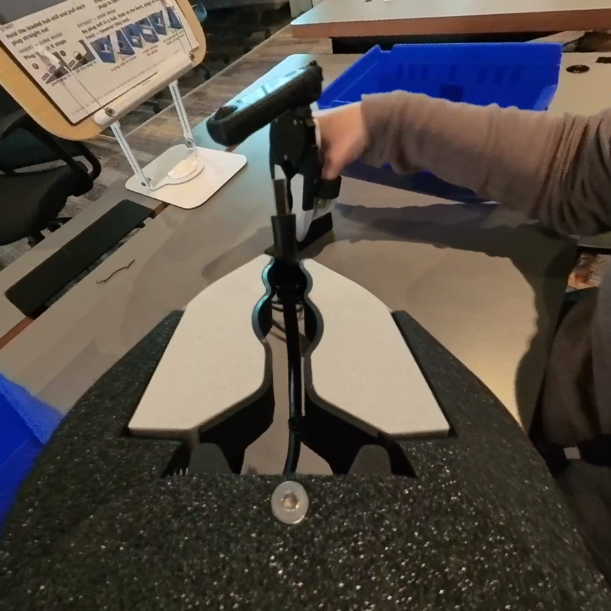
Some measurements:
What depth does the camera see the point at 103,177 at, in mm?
2089
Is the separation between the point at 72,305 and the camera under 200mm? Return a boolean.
false
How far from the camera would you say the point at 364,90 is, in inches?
22.0
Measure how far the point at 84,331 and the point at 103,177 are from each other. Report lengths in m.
2.226
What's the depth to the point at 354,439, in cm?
7.0
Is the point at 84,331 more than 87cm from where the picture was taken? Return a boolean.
false
